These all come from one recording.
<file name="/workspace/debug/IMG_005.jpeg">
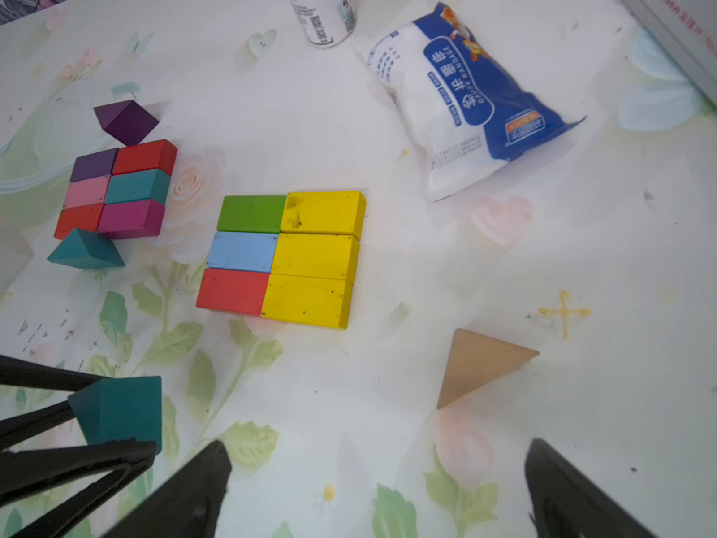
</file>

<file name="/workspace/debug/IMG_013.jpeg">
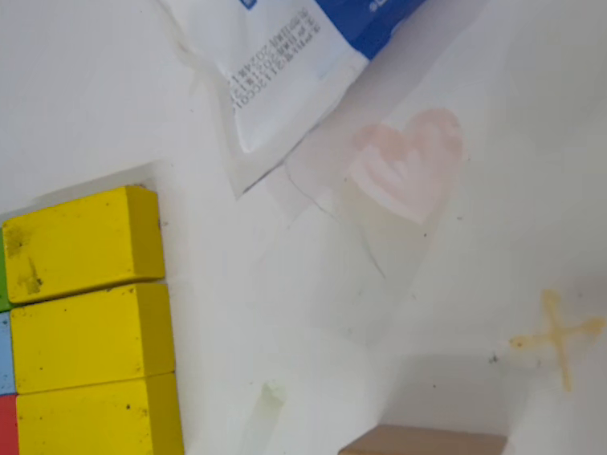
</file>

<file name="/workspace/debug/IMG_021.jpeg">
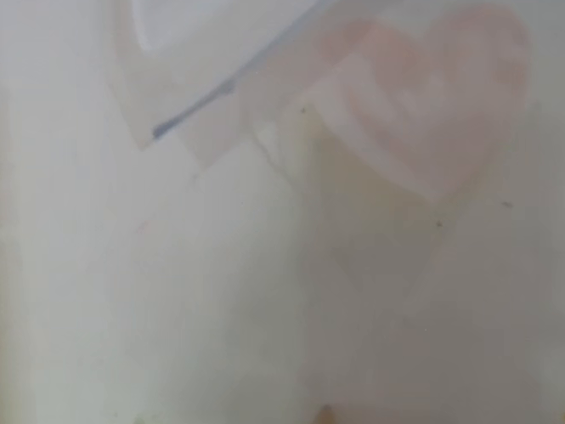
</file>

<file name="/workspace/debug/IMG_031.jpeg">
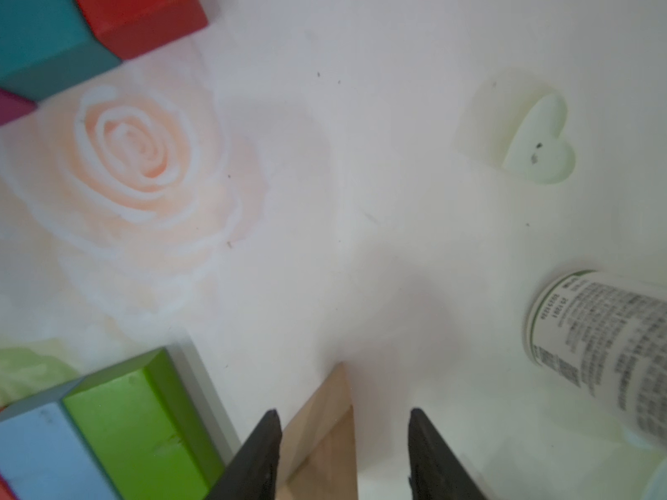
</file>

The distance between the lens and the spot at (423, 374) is 13 centimetres.
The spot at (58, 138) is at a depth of 10 centimetres.
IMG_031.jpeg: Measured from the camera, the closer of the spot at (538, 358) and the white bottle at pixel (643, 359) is the white bottle at pixel (643, 359).
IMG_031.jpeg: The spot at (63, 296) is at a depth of 11 centimetres.
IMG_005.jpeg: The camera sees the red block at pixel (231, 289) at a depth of 23 centimetres.
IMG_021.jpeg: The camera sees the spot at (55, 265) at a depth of 12 centimetres.
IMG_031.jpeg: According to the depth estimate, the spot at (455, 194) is 12 centimetres from the camera.
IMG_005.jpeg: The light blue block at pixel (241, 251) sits 24 centimetres from the camera.
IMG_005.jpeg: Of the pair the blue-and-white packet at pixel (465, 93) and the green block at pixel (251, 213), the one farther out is the green block.
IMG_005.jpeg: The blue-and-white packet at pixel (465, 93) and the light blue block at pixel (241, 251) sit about 19 centimetres from each other.
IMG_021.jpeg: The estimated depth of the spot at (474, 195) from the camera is 11 centimetres.
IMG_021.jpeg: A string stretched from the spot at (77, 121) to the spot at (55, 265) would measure 3 centimetres.
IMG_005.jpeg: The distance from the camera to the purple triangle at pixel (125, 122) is 33 centimetres.
